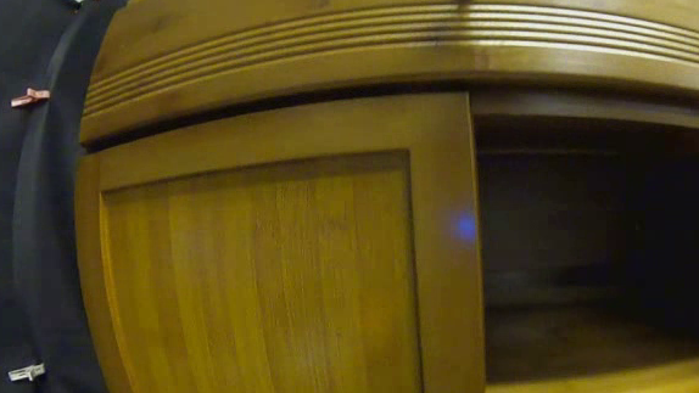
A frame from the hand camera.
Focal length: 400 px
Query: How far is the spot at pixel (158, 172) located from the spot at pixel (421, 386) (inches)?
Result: 8.6 inches
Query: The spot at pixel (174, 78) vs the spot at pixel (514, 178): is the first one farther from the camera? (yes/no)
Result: no
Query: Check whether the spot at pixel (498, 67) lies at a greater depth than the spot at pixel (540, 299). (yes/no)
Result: no
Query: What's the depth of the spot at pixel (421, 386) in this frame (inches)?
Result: 7.5 inches
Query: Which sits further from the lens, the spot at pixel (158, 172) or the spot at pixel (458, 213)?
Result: the spot at pixel (158, 172)
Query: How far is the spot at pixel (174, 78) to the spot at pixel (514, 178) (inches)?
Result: 17.2 inches
